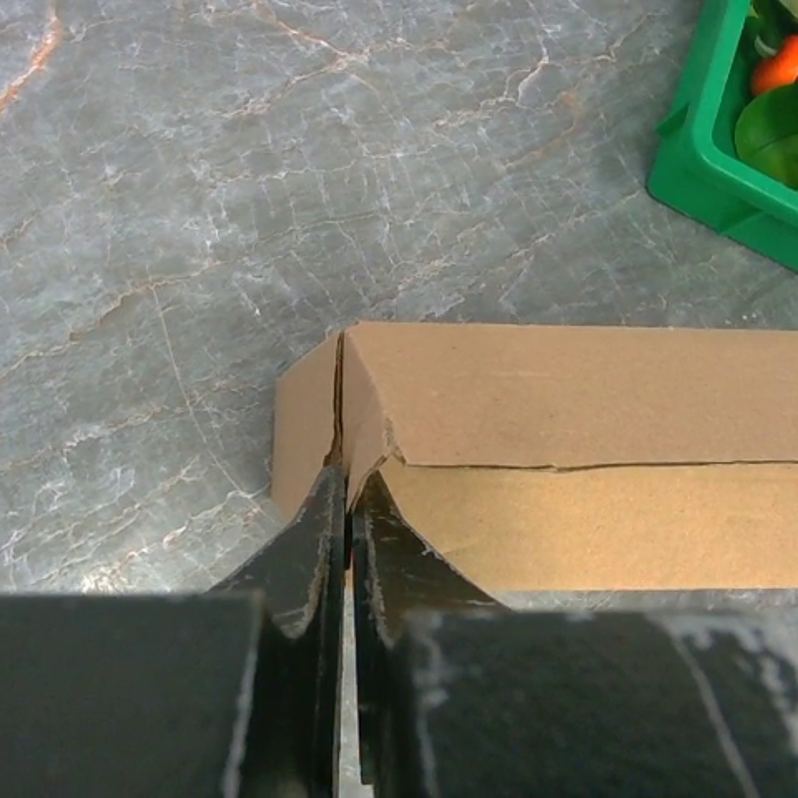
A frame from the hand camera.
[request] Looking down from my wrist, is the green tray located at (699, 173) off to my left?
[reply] Nope
